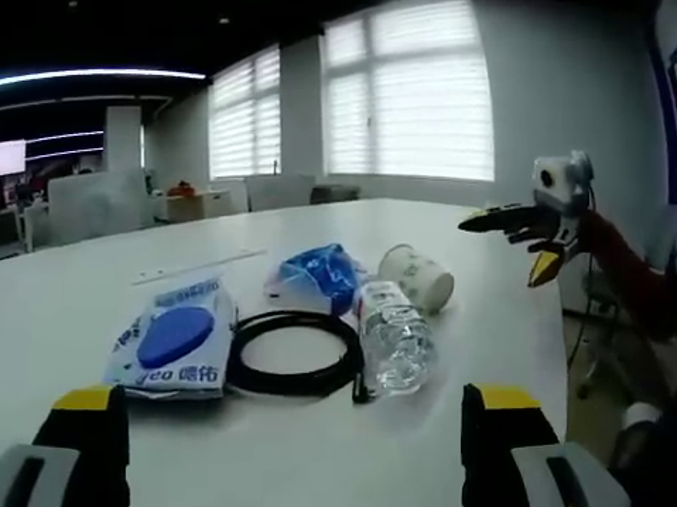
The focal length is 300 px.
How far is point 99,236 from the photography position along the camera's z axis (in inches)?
34.34

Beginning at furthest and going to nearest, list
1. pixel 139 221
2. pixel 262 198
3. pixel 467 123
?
pixel 467 123, pixel 262 198, pixel 139 221

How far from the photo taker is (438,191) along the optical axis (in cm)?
234.1

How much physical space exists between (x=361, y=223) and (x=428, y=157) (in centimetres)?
167.5

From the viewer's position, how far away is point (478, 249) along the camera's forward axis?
0.678m

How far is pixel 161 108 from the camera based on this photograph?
4.897 m

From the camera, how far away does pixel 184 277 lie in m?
0.454

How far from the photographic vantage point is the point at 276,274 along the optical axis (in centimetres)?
36.6

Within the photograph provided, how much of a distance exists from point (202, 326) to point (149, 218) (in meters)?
1.050

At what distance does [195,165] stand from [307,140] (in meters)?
2.677

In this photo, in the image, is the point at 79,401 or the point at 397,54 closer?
the point at 79,401

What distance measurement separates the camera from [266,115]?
342.8 cm

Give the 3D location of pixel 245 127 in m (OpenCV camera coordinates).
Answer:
(-1.255, -1.749, 3.726)

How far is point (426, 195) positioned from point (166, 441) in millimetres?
2504

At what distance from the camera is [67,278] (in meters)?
0.405

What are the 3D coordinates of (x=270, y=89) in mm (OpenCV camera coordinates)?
(-806, -2077, 3296)

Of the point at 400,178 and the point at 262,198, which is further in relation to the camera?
the point at 400,178

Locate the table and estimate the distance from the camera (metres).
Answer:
[279, 486], 0.130 metres
